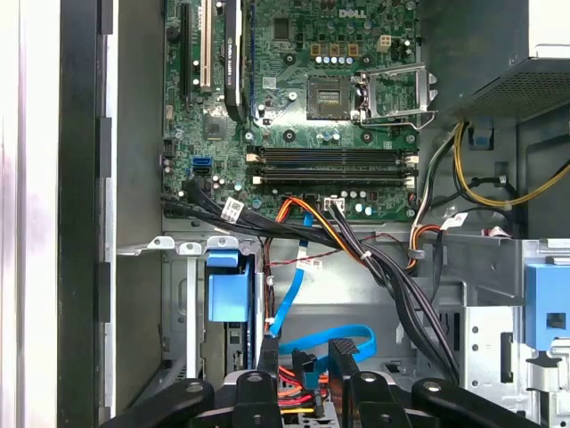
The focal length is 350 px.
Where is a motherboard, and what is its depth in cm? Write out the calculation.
Pixel: (289, 94)
Edges: (165, 106), (417, 111)
Size in pixels = sqrt((417 - 165)**2 + (111 - 106)**2) = 252 px
Physical size ~ 23.5 cm
Distance from the camera = focal length * physical size / size in pixels = 350 * 23.5 / 252 = 32.6 cm
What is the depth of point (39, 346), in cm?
35.0
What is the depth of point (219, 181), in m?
0.33
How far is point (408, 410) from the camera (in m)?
0.11
